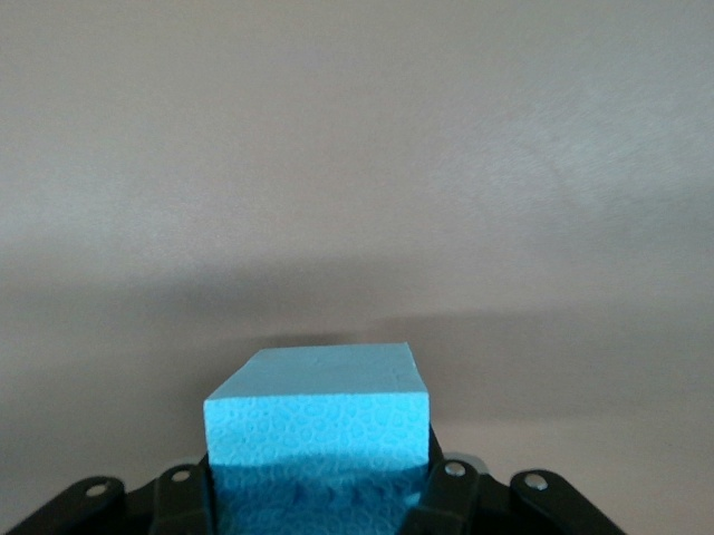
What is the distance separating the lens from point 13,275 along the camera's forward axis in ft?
0.840

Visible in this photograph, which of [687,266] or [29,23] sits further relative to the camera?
[29,23]

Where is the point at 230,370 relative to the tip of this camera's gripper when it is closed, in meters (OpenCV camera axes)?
(-0.064, -0.001, 0.086)

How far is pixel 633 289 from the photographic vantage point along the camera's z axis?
0.728 ft

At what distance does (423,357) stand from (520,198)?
9.9cm

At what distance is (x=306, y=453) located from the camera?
112mm

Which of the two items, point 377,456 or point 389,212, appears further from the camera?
point 389,212

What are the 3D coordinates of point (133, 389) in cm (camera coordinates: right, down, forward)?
(-13.6, 7.2, 25.8)

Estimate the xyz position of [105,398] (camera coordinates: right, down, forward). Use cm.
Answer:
(-15.5, 7.9, 26.0)

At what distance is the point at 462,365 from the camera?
23.6 cm

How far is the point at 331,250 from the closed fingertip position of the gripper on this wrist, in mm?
101

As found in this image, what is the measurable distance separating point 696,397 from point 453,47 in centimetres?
22.2

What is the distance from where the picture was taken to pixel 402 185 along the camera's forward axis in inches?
8.98

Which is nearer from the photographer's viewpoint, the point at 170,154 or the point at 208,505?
the point at 208,505

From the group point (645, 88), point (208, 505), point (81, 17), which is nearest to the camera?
point (208, 505)

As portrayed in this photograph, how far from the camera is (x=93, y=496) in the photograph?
0.331 ft

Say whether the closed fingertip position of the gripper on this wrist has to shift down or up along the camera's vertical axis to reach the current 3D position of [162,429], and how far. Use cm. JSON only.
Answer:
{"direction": "down", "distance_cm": 3.7}

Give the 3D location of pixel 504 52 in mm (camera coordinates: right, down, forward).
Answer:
(73, -109, 215)

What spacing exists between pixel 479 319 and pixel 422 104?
117 mm

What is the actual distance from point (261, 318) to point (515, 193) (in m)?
0.153

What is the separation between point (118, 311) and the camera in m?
0.252

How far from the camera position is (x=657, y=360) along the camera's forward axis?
22.4cm

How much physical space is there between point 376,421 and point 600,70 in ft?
0.676

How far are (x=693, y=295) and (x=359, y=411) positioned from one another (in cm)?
20.4

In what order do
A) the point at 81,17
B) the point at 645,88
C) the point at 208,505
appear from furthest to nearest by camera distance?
the point at 81,17 → the point at 645,88 → the point at 208,505

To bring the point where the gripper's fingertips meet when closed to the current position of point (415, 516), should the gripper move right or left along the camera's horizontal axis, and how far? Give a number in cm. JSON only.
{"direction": "right", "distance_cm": 2.2}

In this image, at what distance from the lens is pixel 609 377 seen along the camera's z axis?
22.8cm
